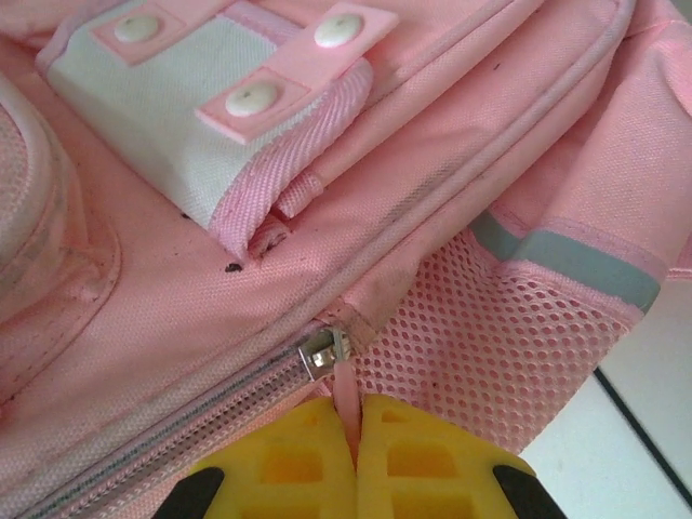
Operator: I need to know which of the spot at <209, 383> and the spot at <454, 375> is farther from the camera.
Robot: The spot at <454, 375>
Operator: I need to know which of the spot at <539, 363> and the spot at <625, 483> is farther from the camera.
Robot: The spot at <625, 483>
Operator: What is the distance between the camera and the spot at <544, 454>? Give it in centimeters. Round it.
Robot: 17cm
